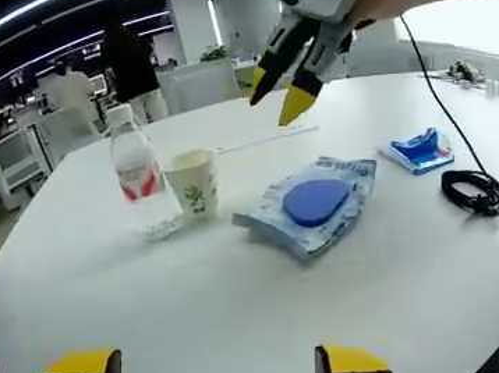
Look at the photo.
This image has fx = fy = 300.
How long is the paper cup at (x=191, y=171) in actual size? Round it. Approximately 9 cm
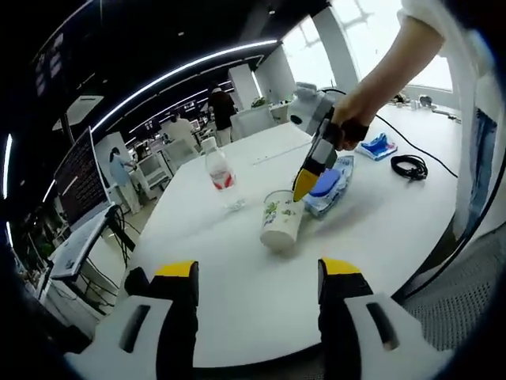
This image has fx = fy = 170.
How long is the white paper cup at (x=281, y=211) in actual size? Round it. Approximately 10 cm
